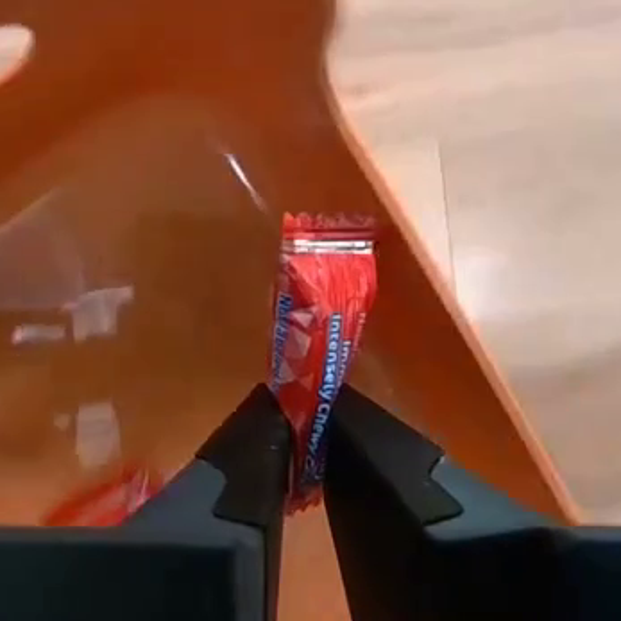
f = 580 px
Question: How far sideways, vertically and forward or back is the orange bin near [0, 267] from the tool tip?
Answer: You'd move 0.064 m left, 0.021 m up and 0.023 m forward.

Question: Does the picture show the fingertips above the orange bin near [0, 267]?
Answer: No.

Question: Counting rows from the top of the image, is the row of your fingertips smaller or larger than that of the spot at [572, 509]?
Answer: The row number is smaller for the fingertips.

